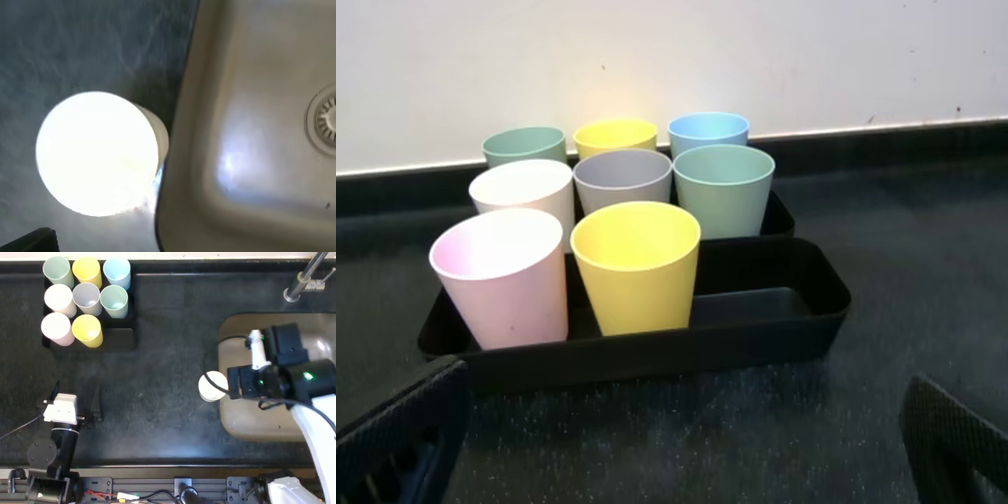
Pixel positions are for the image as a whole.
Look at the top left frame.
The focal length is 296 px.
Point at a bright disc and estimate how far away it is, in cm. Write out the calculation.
Pixel: (98, 154)
Edge pixels: (76, 212), (120, 97)
Size in pixels = √((120 - 76)² + (212 - 97)²) = 123 px
Actual size ≈ 7.1 cm
Depth = focal length × actual size / size in pixels = 296 × 7.1 / 123 = 17.1 cm
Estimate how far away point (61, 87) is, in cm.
25.3
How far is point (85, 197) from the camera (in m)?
0.17
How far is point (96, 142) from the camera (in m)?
0.17
